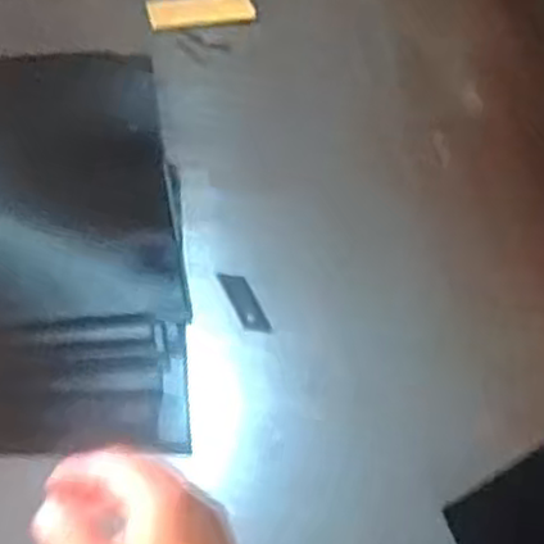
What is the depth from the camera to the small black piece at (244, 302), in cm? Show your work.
Opposite edges: (217, 272), (270, 333)
Actual span across the line of sight ≈ 5.3 cm
Apparent span = √((270 - 217)² + (333 - 272)²) = 81 px
Focal length ≈ 890 px
Depth = focal length · actual span / apparent span = 890 · 5.3 / 81 = 58.2 cm
